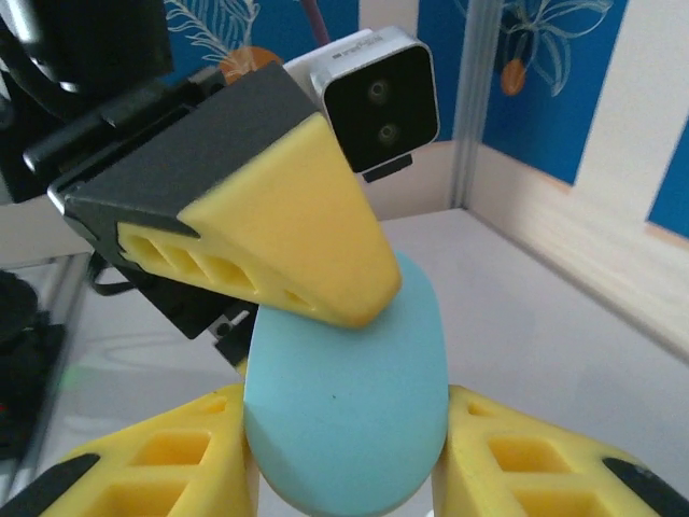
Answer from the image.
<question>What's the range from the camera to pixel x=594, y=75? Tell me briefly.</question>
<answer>The depth of pixel x=594, y=75 is 58.3 cm.</answer>
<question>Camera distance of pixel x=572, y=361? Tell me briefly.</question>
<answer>Looking through the camera, pixel x=572, y=361 is about 51.2 cm away.</answer>
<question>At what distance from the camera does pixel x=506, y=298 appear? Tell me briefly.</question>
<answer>Pixel x=506, y=298 sits 62.1 cm from the camera.</answer>
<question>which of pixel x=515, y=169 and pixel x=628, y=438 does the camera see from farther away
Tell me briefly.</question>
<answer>Of pixel x=515, y=169 and pixel x=628, y=438, the one with the larger depth is pixel x=515, y=169.</answer>
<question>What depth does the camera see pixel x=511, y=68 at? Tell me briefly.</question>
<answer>Looking through the camera, pixel x=511, y=68 is about 73.2 cm away.</answer>
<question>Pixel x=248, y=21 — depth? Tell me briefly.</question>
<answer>The distance from the camera to pixel x=248, y=21 is 64.7 cm.</answer>
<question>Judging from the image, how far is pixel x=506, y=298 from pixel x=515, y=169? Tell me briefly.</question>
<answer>The direct distance between pixel x=506, y=298 and pixel x=515, y=169 works out to 27.7 cm.</answer>
